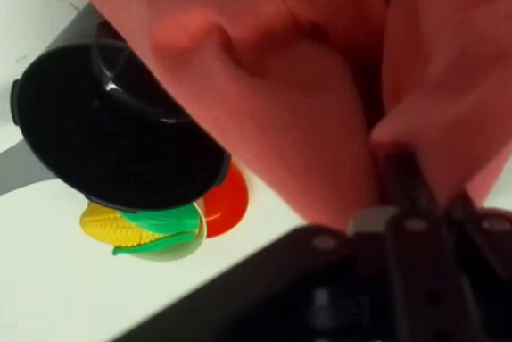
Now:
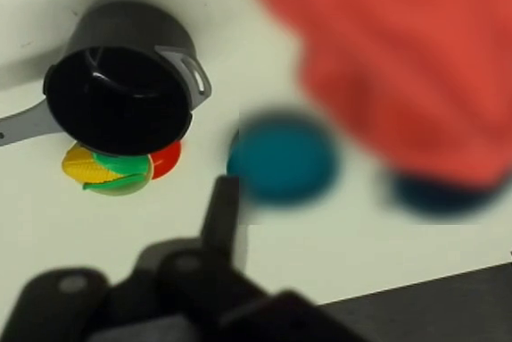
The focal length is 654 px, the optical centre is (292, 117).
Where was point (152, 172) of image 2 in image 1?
[205, 229]
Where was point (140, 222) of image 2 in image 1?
hidden
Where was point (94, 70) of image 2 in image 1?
[108, 82]
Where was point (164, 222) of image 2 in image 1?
hidden
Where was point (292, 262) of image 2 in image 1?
out of view
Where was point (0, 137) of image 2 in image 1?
out of view
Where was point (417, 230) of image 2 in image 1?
out of view
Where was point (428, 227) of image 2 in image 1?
out of view
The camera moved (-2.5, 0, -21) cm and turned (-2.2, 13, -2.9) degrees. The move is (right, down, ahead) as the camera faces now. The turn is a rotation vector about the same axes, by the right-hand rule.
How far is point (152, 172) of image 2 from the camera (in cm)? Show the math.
Match in image 1: (205, 229)
Lens distortion: small
Corrected for the turn = (205, 229) rotated by (2.2, -13, 2.9) degrees = (42, 200)
Disparity in x = 42 - 152 = -110 px
Pixels from centre = 42 - 292 = -250 px
Depth = (focal length * move right - pixels from centre * move ahead) / disparity = (654 * (-2.5) - (-250) * (-21)) / (-110) = (-1635 - 5250) / (-110) = -6885 / (-110) = 62.6 cm
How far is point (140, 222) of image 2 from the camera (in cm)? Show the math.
Match in image 1: hidden, so can't triangulate
Estimated depth ≈ 73.3 cm
